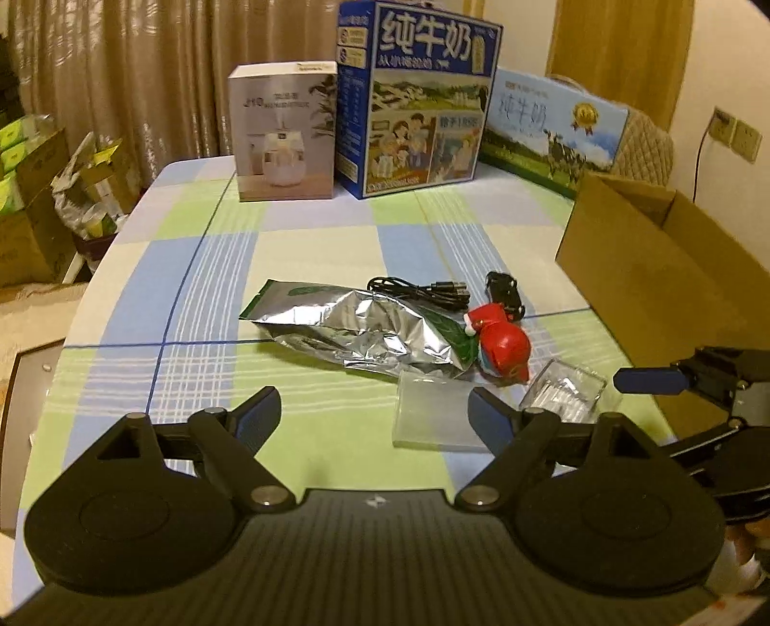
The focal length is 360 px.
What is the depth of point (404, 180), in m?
0.498
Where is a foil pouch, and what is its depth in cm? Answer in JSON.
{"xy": [356, 329], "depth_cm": 27.5}
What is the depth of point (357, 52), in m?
0.359
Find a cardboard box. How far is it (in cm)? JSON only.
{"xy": [672, 285], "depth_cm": 23.7}
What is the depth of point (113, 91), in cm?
96.4
